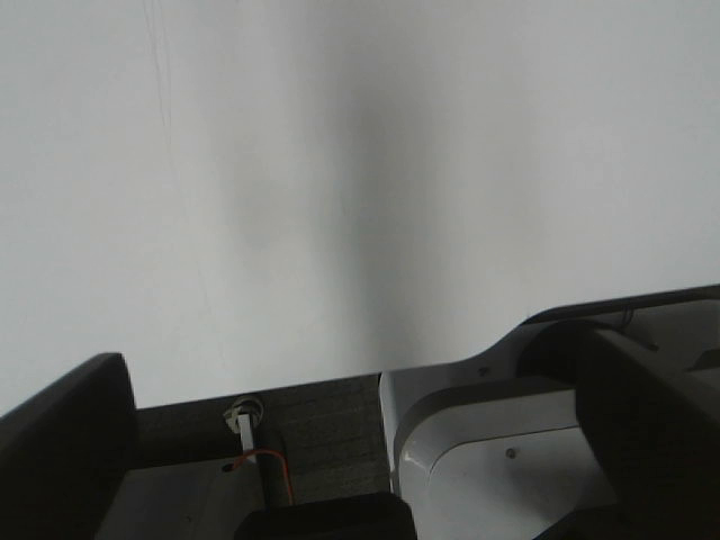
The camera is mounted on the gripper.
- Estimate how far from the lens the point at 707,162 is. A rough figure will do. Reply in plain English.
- Close to 0.31 metres.
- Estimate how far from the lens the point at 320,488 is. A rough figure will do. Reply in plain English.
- Close to 1.25 metres.
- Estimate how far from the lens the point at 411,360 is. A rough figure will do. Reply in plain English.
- Close to 0.32 metres.
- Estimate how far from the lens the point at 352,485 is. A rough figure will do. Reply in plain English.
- Close to 1.25 metres.
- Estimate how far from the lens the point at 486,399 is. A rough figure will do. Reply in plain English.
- Close to 0.54 metres.
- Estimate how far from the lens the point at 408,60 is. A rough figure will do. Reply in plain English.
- Close to 0.29 metres.
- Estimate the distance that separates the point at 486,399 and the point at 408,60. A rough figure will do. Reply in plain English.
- Around 0.36 metres, point to point.
